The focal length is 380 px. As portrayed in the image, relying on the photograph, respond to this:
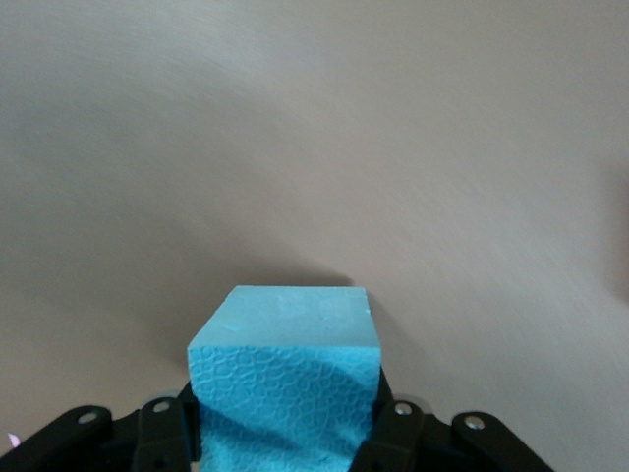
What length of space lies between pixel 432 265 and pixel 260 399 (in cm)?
10.5

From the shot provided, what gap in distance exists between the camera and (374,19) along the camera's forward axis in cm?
16.8

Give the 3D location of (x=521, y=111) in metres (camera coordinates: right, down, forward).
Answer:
(0.092, -0.058, 0.171)

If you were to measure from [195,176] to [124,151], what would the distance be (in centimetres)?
3.6

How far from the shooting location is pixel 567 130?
0.560ft

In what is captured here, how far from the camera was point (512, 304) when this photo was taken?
0.597 ft

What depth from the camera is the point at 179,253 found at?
184 millimetres

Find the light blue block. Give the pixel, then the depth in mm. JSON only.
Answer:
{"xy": [286, 379], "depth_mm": 112}

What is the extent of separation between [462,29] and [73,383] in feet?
0.833

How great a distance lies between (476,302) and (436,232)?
0.039 metres

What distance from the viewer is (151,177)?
180mm

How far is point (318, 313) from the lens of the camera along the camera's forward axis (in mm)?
136

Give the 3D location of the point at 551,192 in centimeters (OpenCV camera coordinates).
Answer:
(10.8, -2.2, 17.5)

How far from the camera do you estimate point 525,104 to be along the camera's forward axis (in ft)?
0.558

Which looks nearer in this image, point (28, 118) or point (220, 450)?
point (220, 450)

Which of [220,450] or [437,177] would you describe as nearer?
[220,450]

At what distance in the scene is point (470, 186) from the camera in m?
0.176

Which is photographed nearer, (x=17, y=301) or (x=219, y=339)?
(x=219, y=339)
